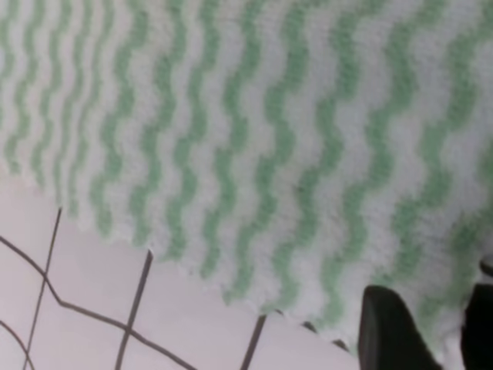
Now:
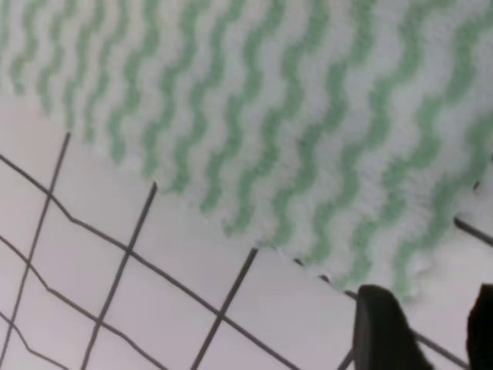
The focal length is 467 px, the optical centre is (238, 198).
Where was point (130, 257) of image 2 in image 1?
[130, 337]
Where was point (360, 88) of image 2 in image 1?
[353, 123]
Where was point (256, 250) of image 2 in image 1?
[263, 317]
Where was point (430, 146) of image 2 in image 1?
[441, 178]
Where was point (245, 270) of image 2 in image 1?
[254, 342]
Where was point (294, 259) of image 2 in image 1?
[304, 323]
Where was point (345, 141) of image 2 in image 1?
[344, 183]
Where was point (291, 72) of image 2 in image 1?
[276, 116]
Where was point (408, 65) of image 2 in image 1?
[402, 91]
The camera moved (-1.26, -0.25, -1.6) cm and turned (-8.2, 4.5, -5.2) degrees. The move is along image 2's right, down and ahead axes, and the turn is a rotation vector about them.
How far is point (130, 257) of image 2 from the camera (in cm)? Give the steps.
Match in image 1: (130, 337)
Lens distortion: small
Without the rotation = (130, 337) rotated by (8.2, -4.5, 5.2) degrees = (85, 257)
Shift in x = 85 - 130 = -45 px
Pixels from centre = 85 - 238 = -153 px
Depth = (focal length · move right - pixels from centre · move ahead) / shift = (467 · (-1.26) - (-153) · (-1.6)) / (-45) = (-588.42 - 244.8) / (-45) = -833.22 / (-45) = 18.5 cm
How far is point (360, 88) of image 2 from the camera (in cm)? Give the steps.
Match in image 1: (353, 123)
Lens distortion: small
Without the rotation = (353, 123) rotated by (8.2, -4.5, 5.2) degrees = (327, 64)
Shift in x = 327 - 360 = -33 px
Pixels from centre = 327 - 238 = 89 px
Depth = (focal length · move right - pixels from centre · move ahead) / shift = (467 · (-1.26) - 89 · (-1.6)) / (-33) = (-588.42 - (-142.4)) / (-33) = -446.02 / (-33) = 13.5 cm
